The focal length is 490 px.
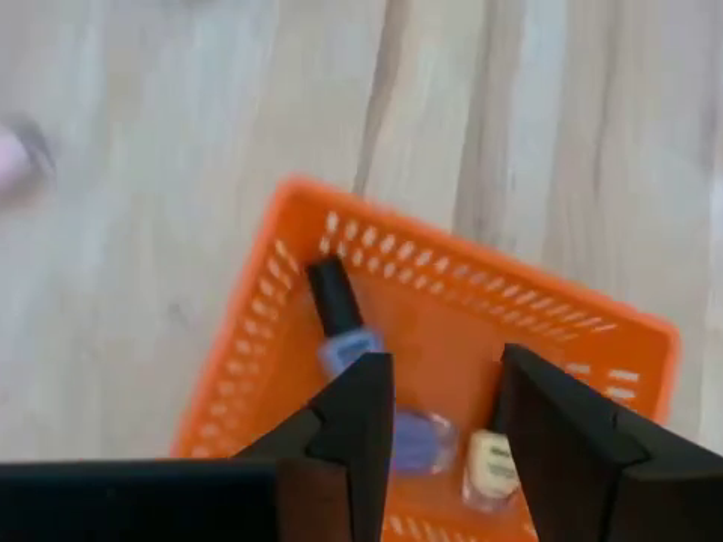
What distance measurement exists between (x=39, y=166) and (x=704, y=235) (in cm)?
30.7

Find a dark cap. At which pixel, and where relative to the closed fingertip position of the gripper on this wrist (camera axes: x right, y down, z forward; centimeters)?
[344, 327], offset (-2.5, 0.1, 7.8)

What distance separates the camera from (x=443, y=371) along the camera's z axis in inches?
8.26

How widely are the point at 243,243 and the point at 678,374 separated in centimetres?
21.5

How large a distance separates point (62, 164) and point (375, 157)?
0.126m

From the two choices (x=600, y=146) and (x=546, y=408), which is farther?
(x=600, y=146)

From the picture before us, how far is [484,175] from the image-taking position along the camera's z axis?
0.226 metres

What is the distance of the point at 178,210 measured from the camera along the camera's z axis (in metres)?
0.205

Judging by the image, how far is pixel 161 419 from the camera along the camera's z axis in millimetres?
193

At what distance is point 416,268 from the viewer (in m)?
0.189

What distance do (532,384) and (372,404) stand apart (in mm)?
29

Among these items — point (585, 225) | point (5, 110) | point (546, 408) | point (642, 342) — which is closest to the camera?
point (546, 408)

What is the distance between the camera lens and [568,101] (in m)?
0.239

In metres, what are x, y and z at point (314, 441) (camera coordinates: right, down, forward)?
(-0.006, 0.022, 0.064)

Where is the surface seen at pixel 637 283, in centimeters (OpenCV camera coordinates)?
(13.7, 0.6, 23.0)

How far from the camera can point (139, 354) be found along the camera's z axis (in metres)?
0.195

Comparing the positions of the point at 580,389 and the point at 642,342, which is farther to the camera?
the point at 642,342

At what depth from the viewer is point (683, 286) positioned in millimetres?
234
